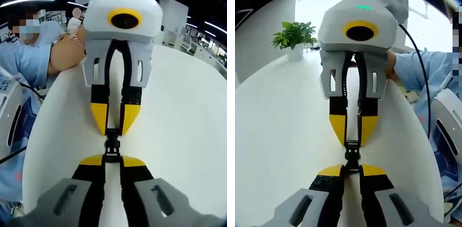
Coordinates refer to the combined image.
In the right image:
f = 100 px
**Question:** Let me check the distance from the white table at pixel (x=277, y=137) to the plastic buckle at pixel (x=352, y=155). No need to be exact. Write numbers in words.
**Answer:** fourteen centimetres

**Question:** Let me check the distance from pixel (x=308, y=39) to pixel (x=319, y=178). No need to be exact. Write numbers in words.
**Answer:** eighty-seven centimetres

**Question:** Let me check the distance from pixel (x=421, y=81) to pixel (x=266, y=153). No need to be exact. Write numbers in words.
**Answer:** forty-three centimetres

